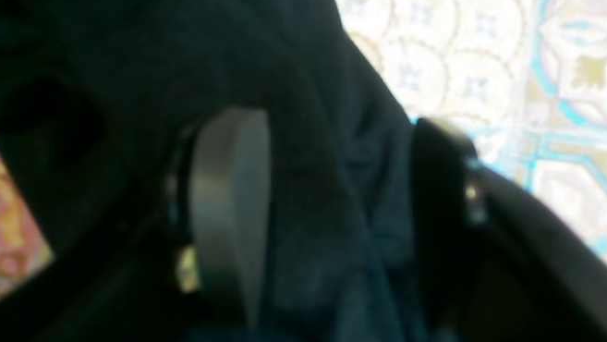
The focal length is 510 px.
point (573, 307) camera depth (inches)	2.4
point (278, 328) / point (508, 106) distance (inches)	5.1
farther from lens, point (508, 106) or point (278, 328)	point (508, 106)
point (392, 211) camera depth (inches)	7.8
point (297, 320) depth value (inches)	7.0
